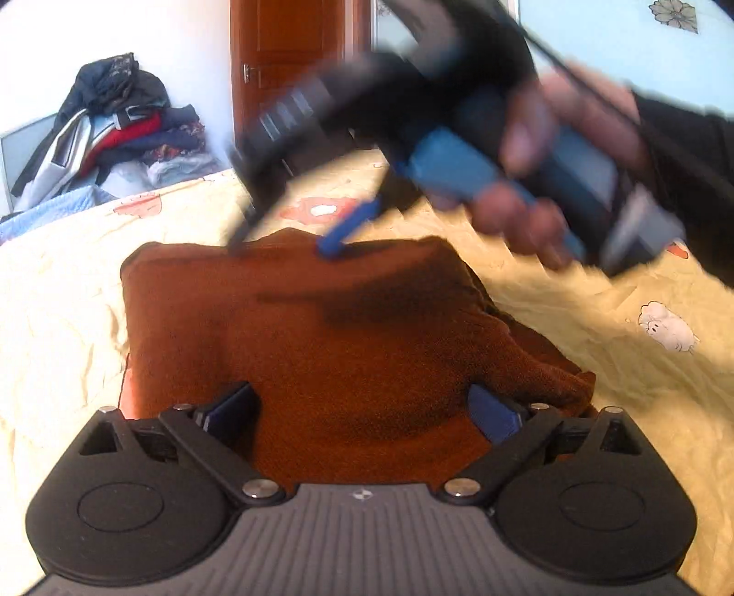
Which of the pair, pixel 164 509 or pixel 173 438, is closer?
pixel 164 509

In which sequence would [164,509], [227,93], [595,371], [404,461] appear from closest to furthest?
[164,509] → [404,461] → [595,371] → [227,93]

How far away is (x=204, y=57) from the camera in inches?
65.72

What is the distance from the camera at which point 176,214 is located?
1.338 feet

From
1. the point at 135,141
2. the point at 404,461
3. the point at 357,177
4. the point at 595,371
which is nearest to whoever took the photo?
the point at 404,461

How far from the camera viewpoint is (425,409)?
0.14 meters

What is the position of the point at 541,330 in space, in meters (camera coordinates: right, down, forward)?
(0.116, 0.012, 0.206)

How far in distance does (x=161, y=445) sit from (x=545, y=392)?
15.3 cm

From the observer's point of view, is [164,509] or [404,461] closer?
[164,509]

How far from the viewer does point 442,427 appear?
13.1 centimetres

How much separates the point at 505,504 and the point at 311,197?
1.418 feet

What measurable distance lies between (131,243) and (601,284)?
0.49 meters

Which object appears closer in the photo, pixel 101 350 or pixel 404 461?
pixel 404 461

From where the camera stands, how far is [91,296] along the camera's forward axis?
24.2 centimetres

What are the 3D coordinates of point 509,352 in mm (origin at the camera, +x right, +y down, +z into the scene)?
(69, 19, 154)

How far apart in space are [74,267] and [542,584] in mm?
442

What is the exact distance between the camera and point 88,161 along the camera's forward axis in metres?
1.20

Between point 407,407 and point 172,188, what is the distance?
58.8cm

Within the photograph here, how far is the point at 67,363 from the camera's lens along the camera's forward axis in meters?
0.17

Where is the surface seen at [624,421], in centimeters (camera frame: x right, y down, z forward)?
(7.6, 3.2, 7.7)

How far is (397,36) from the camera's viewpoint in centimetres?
110.1

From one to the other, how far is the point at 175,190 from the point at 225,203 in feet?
0.59

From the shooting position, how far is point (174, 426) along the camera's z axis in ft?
0.27
